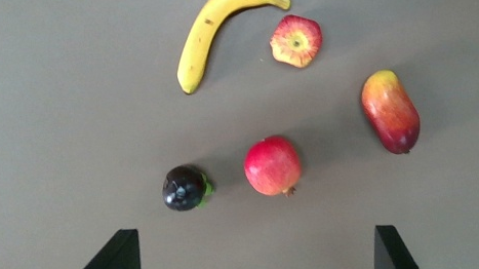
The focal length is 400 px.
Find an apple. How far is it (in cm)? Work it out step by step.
Pixel: (295, 39)
Edges: (272, 34), (320, 48)
Size in pixels = sqrt((320 - 272)^2 + (48 - 34)^2) = 50 px
Actual size: about 6.2 cm
Distance = focal length * actual size / size in pixels = 400 * 6.2 / 50 = 49.6 cm
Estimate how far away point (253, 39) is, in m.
0.557
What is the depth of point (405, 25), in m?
0.560
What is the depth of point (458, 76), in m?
0.576
